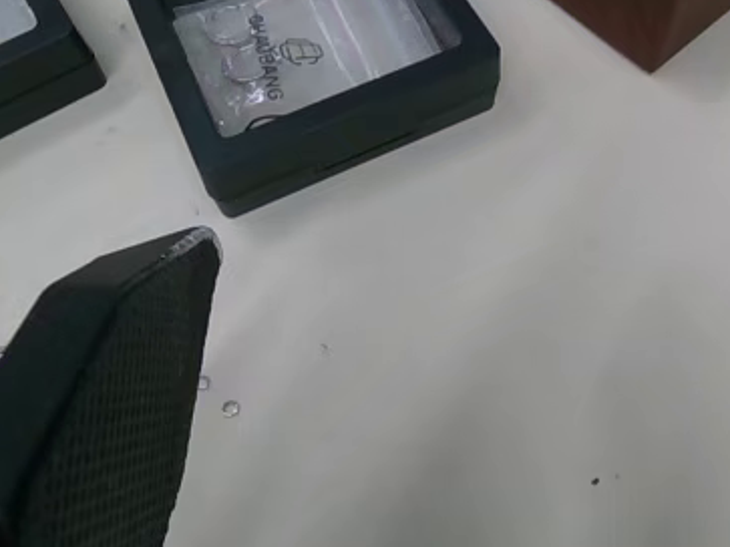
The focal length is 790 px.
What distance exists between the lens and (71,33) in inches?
6.71

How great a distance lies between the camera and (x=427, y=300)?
0.506 feet

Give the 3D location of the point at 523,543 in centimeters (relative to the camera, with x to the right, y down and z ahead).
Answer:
(2.7, 4.5, 13.4)

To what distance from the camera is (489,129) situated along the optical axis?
0.561ft

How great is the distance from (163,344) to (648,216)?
0.110 meters

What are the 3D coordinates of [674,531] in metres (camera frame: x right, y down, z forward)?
(0.052, 0.043, 0.131)

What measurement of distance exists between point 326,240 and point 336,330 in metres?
0.020

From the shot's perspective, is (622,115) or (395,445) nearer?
(395,445)

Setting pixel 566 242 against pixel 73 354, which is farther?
pixel 566 242

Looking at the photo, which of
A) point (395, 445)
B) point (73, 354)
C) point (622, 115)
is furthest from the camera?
point (622, 115)

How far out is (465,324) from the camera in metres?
0.151

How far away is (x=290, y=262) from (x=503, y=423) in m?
0.052

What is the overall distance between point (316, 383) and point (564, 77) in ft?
0.294

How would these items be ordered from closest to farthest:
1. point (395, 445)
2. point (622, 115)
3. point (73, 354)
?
point (73, 354) < point (395, 445) < point (622, 115)

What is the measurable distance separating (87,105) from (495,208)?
96 millimetres

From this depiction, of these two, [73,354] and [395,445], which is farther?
[395,445]

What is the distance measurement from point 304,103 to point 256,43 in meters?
0.022

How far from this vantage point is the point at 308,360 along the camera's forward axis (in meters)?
0.151

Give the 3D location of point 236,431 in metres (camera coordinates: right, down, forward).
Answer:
(-0.023, 0.028, 0.146)

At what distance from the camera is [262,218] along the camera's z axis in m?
0.165

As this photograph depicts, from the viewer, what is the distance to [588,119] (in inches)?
6.71

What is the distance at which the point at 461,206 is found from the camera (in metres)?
0.163

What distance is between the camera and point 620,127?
16.8 centimetres
